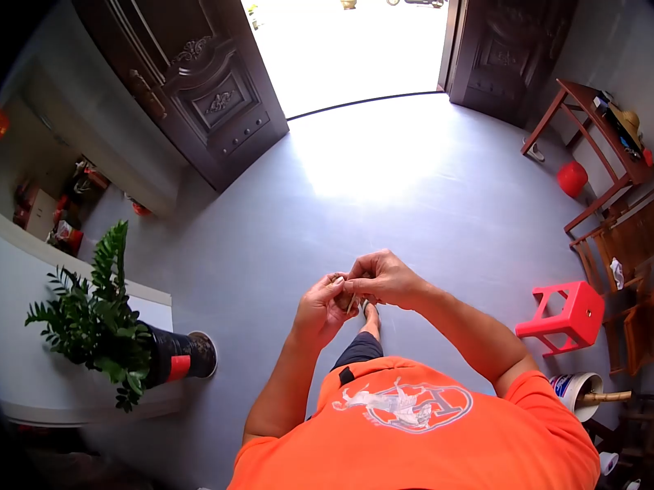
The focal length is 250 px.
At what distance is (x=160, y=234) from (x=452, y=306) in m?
2.19

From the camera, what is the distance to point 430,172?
156.6 cm

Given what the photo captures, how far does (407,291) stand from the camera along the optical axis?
1.155 feet

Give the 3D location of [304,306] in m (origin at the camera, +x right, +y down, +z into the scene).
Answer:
(-0.036, 0.097, 0.391)

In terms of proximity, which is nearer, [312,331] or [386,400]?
[386,400]

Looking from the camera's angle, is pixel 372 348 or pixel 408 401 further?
pixel 372 348

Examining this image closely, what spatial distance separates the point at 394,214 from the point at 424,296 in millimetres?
1344

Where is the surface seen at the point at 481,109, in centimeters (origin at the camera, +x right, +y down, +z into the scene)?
(139.6, -128.8, 176.6)

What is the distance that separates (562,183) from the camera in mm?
1362

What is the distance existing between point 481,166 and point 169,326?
2.56 meters

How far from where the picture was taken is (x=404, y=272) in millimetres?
364

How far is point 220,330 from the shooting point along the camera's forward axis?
58.82 inches

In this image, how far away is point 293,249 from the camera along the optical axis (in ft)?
5.36

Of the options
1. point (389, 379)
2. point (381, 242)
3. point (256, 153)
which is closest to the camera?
point (389, 379)

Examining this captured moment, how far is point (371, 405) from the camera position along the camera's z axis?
0.950 ft

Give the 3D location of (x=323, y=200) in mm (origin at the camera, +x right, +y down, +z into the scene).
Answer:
(-32, -341, 1892)

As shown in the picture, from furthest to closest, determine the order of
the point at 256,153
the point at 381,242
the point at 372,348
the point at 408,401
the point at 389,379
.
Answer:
the point at 256,153
the point at 381,242
the point at 372,348
the point at 389,379
the point at 408,401

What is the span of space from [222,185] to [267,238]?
2.296 ft

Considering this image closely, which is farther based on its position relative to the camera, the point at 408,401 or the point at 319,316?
the point at 319,316

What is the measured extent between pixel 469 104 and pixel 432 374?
7.706 ft

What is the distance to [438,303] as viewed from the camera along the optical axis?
1.147ft

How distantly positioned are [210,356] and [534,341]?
2068 millimetres

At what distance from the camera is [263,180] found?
1879 millimetres
